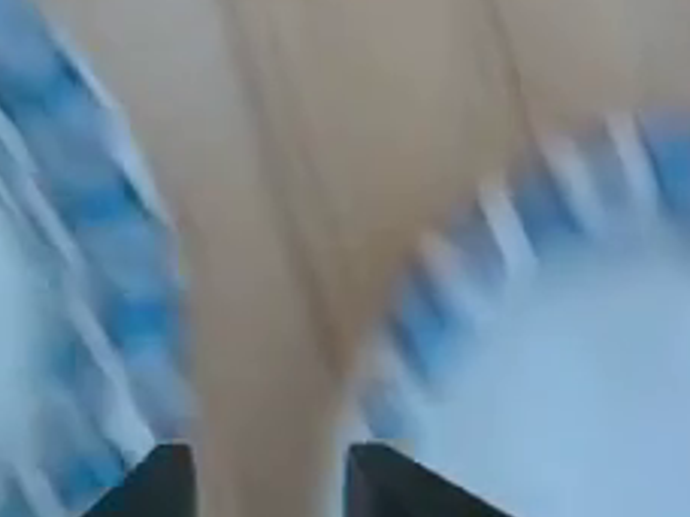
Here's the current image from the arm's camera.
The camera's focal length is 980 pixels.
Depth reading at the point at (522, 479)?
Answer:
Approx. 275 millimetres
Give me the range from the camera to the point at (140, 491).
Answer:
Approx. 88 millimetres
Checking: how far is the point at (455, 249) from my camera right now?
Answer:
Approx. 265 millimetres
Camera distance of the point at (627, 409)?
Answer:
Approx. 286 millimetres
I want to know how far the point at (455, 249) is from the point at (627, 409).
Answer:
Approx. 69 millimetres
